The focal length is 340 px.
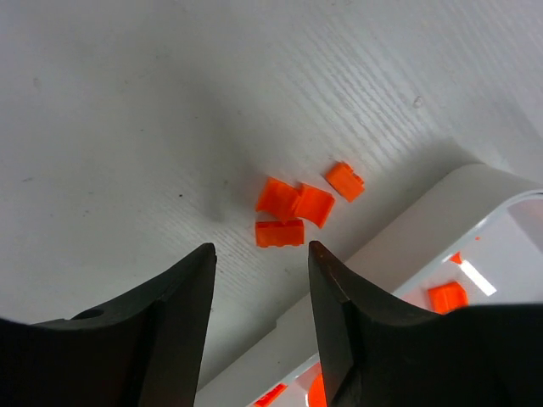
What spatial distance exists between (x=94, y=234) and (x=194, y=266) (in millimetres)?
85

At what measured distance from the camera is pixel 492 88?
0.145 metres

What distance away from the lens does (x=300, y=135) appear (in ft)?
0.495

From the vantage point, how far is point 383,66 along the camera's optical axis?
0.141m

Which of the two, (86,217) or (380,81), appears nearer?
(380,81)

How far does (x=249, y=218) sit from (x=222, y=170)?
0.090ft

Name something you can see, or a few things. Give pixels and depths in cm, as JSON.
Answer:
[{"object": "plain white table", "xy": [128, 102], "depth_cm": 14.4}, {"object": "tray", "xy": [399, 233], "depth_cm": 15.6}]

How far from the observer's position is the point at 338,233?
17.0 cm

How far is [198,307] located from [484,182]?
122mm

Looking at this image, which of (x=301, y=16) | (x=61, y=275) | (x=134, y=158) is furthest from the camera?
(x=61, y=275)

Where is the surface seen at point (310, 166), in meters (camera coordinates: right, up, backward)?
(0.017, 0.018, -0.157)

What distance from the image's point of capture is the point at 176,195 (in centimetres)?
16.0

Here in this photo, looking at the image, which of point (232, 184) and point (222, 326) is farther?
point (222, 326)

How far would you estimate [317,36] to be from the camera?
0.446 feet

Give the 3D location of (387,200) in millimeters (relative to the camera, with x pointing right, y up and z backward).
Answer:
(56, 3, -164)

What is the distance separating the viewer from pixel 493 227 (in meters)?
0.164

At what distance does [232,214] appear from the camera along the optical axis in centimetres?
16.5

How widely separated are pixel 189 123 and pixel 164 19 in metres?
0.041
